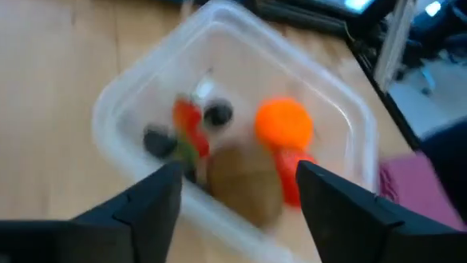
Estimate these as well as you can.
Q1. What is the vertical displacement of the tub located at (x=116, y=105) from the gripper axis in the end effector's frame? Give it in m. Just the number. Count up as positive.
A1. 0.020

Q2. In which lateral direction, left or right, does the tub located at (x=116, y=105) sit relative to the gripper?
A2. left

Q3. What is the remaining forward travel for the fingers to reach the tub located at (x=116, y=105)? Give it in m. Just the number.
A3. 0.029

